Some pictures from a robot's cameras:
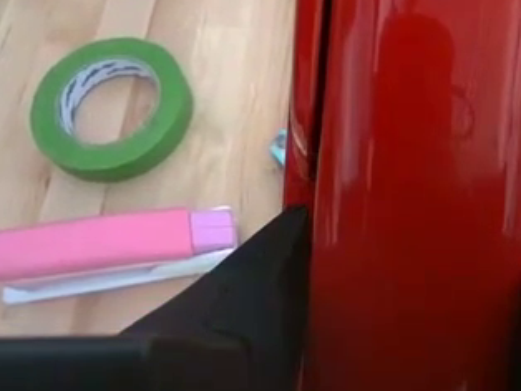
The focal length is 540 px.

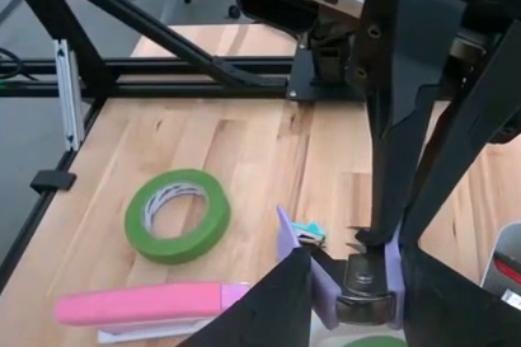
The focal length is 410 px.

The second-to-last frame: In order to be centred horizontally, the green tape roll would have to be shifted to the right.
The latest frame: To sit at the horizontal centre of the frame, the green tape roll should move right.
